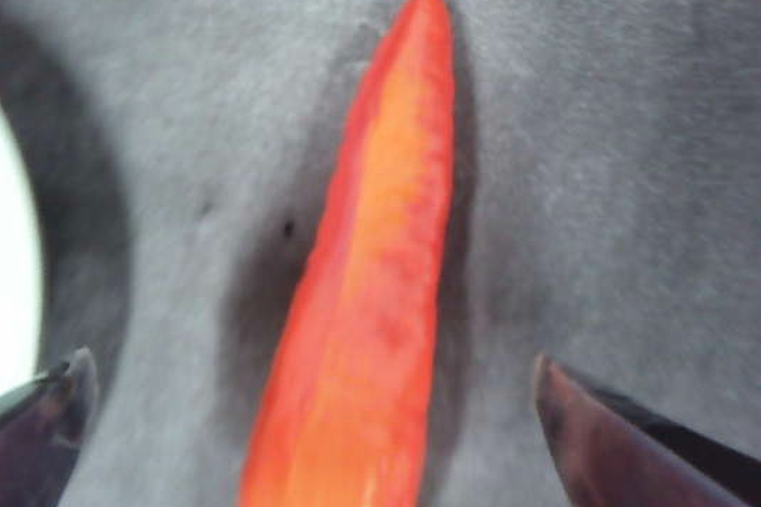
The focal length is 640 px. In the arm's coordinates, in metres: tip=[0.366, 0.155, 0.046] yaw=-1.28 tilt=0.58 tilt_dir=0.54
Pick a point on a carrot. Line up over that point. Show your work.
Carrot: pixel (366, 310)
Spot straight below the gripper: (318, 373)
Gap right in the picture ≈ 0.010 m
Gap up in the picture ≈ 0.014 m
Picture right, in the arm's axes = (cos(yaw), sin(yaw)) = (cos(-1.28), sin(-1.28)) = (0.287, -0.958)
Picture up, in the arm's axes = (-sin(yaw), cos(yaw)) = (0.958, 0.287)
Move = gap right * picture right + gap up * picture up = 0.010 * (0.287, -0.958) + 0.014 * (0.958, 0.287) = (0.016, -0.006) m
New position = tip + move = (0.366, 0.155) + (0.016, -0.006) = (0.382, 0.149) m
Length of the move = sqrt(0.016^2 + (-0.006)^2) = 0.017 m
Already lined up (within 0.02 m)? 0.017 < 0.02, so yes
